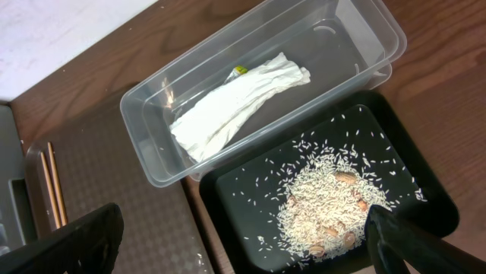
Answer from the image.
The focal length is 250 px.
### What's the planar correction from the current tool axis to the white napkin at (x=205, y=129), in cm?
left by 5.2 centimeters, down by 6.5 centimeters

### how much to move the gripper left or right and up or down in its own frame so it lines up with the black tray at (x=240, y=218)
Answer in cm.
left by 0.2 centimeters, down by 19.1 centimeters

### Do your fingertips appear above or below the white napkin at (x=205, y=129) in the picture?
below

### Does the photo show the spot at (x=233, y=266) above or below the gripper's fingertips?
below

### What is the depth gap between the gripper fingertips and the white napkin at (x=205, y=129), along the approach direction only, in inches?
9.8 inches

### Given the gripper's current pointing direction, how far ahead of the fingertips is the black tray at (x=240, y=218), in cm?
21.0 centimeters

